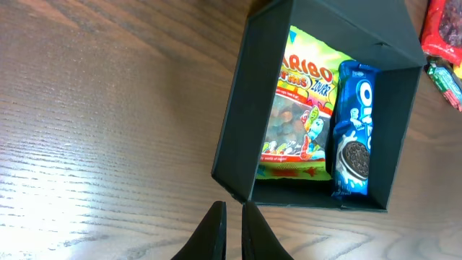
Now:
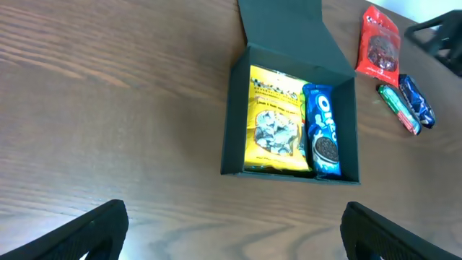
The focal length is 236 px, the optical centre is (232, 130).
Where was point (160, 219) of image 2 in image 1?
[121, 233]
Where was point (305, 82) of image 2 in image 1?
[347, 58]
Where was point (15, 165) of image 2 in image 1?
out of view
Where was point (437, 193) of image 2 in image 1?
[439, 201]
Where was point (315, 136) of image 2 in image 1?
[345, 138]
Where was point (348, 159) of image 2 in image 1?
[380, 178]
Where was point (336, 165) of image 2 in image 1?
[365, 183]
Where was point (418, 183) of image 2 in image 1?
[426, 190]
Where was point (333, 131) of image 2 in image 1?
[369, 134]
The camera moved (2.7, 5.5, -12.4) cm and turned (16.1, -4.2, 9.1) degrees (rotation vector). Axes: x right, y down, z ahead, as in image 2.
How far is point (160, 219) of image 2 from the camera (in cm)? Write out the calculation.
Match in image 1: (121, 233)
Lens distortion: small
Without the rotation = (121, 233) rotated by (-16.1, 4.2, -9.1) degrees = (148, 339)
Shift in y = 339 − 219 = 120 px
Pixels from centre = 339 − 130 = 209 px
Depth = (focal length × move down − pixels from centre × move ahead) ÷ shift = (236 × 5.5 − 209 × (-12.4)) ÷ 120 = (1298 − (-2591.6)) ÷ 120 = 3889.6 ÷ 120 = 32.4 cm
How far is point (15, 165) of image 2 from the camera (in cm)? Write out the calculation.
Match in image 1: out of view, so can't triangulate
Depth ≈ 28.1 cm
